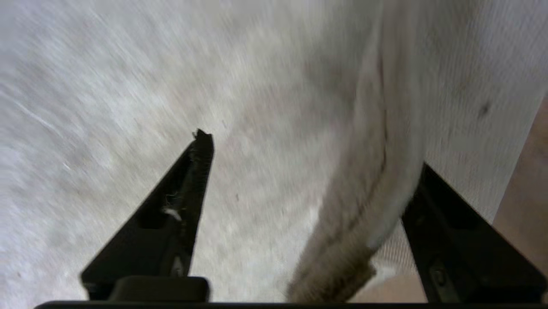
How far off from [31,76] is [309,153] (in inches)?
9.60

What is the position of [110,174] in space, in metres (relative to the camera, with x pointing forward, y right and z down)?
(0.278, -0.164, 0.017)

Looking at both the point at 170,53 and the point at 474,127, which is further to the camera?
the point at 474,127

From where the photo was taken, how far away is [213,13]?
0.20 m

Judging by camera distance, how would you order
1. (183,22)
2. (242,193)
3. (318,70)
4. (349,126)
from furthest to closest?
(242,193) > (349,126) > (318,70) > (183,22)

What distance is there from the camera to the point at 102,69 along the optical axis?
224mm

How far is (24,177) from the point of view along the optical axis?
0.28 m

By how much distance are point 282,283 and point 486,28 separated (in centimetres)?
35.8

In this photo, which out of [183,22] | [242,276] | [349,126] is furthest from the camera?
[242,276]

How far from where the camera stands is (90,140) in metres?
0.26

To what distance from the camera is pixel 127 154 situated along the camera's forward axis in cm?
26.7

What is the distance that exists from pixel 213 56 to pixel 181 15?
1.41 inches

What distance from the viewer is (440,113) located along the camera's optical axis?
0.826ft

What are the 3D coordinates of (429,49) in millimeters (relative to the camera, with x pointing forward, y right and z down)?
(220, 124, -87)

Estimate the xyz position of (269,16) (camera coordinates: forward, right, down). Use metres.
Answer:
(0.206, -0.004, -0.105)

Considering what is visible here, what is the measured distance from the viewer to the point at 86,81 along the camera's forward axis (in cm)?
22.8

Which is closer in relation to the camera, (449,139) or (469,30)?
(469,30)

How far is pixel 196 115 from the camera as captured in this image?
0.811 feet

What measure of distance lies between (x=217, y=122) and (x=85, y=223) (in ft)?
0.67

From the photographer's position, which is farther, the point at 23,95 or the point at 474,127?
the point at 474,127

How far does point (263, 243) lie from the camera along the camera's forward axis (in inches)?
13.39

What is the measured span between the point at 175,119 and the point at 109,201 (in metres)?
0.13

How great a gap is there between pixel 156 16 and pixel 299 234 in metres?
0.26
